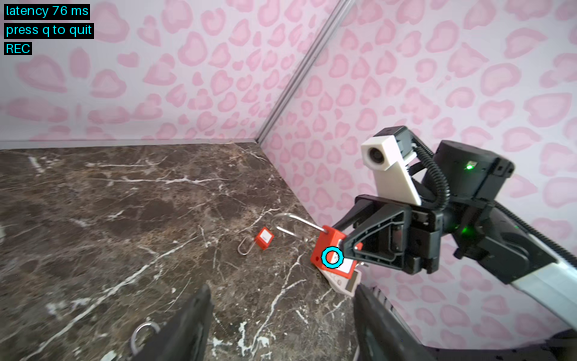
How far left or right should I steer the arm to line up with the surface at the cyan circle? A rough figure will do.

Right by 5 centimeters

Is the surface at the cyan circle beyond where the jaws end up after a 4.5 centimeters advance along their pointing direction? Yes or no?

Yes

